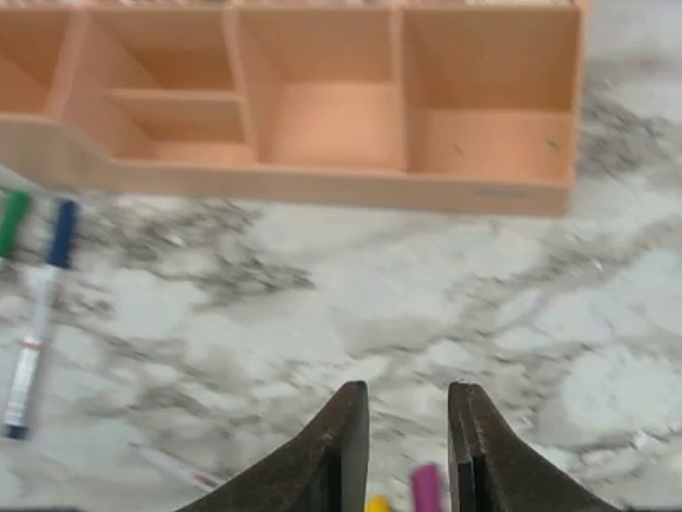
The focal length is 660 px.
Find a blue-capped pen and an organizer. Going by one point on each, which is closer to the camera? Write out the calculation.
Blue-capped pen: pixel (59, 251), depth ≈ 38.2 cm
Organizer: pixel (81, 67), depth ≈ 31.9 cm
Compare the depths: 31.9 < 38.2
Closer: organizer
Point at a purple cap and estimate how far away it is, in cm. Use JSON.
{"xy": [427, 486], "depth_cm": 31.7}
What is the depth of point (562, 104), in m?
0.353
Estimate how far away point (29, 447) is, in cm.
36.5
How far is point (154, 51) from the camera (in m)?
0.347
